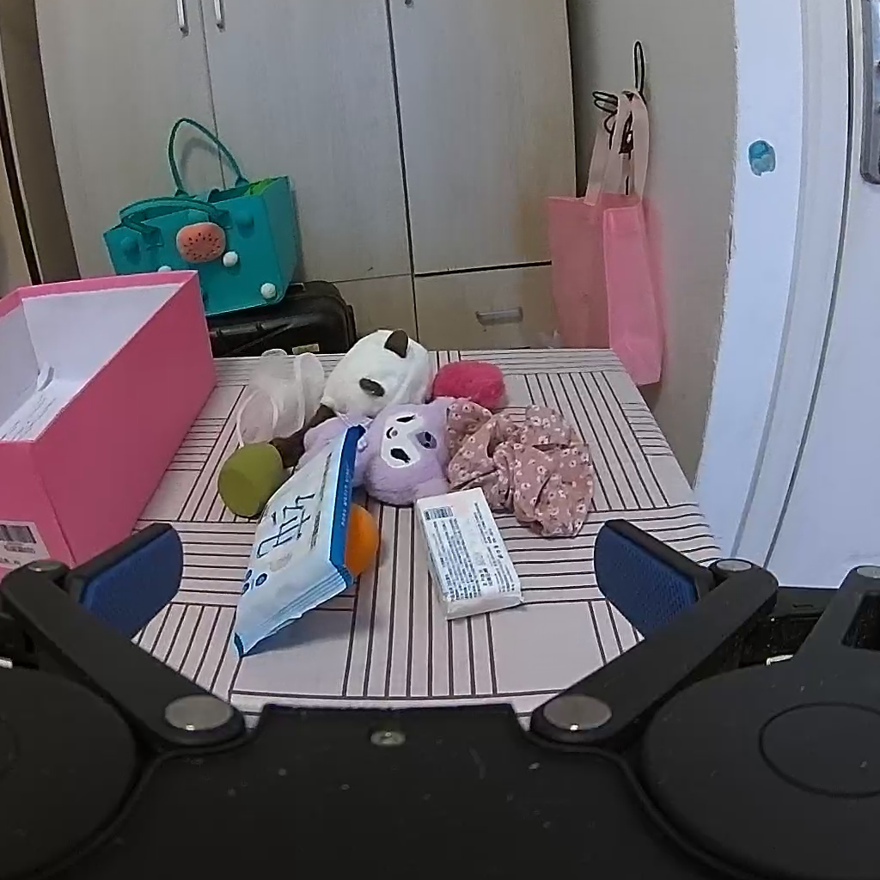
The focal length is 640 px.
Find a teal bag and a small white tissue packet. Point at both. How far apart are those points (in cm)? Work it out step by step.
Teal bag: at (236, 235), depth ~ 104.8 cm
Small white tissue packet: at (470, 565), depth ~ 32.5 cm
Offset across the image ~ 45.8 cm
Depth offset = 104.8 - 32.5 = 72.3 cm
Distance = sqrt(offset across the image**2 + depth offset**2) = sqrt(45.8**2 + 72.3**2) = 85.6 cm
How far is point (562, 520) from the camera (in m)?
0.360
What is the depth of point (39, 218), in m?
1.296
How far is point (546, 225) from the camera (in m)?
1.268
